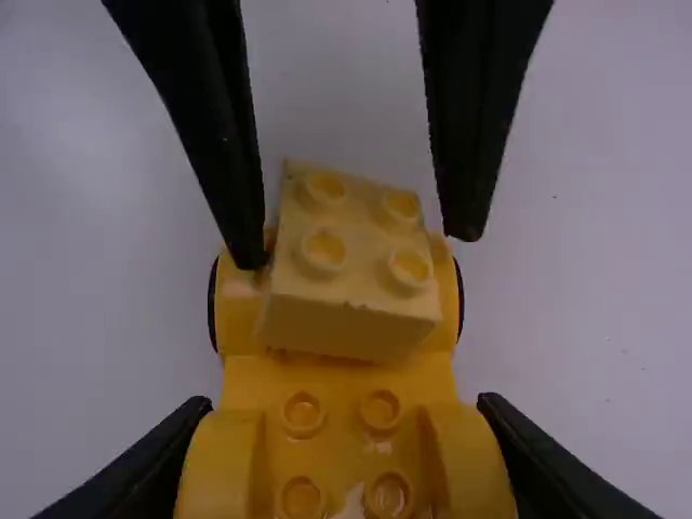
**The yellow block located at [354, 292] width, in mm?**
I'd say 31 mm.

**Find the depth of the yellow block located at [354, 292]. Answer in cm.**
Looks like 7.8 cm.

